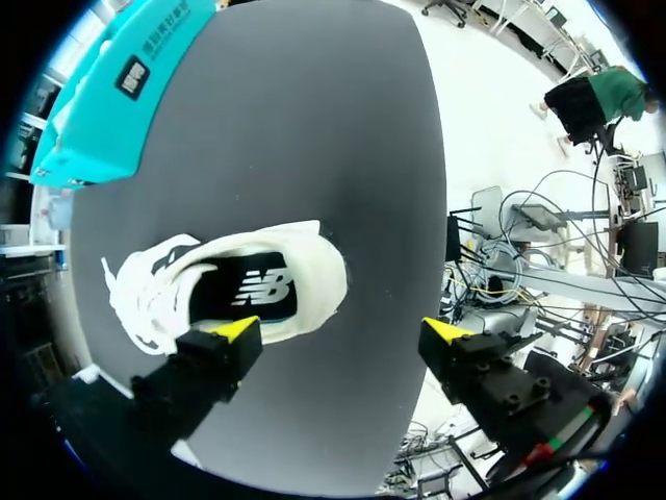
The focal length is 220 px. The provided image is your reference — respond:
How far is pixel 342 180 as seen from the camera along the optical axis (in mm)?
220

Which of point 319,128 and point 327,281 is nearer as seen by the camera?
point 327,281

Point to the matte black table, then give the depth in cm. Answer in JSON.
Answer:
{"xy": [313, 125], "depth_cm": 21.6}

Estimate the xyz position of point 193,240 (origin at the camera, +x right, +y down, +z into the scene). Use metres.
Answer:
(-0.160, -0.006, 0.205)

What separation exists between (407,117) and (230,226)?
0.24 metres

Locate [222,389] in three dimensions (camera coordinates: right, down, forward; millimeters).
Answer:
(-43, 53, 60)

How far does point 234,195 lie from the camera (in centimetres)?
21.2

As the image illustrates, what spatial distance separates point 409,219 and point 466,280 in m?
0.84

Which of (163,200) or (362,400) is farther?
(362,400)

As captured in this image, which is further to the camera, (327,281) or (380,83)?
(380,83)

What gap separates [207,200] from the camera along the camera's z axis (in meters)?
0.21

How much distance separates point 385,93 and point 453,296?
923 millimetres

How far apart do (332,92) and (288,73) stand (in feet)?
0.22

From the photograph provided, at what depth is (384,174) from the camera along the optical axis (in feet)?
0.73

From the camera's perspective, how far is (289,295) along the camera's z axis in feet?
0.55

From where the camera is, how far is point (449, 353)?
0.230 ft

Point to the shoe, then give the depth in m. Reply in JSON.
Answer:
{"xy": [313, 273], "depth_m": 0.118}

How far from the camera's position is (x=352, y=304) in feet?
0.74

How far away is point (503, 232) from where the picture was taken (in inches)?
27.00
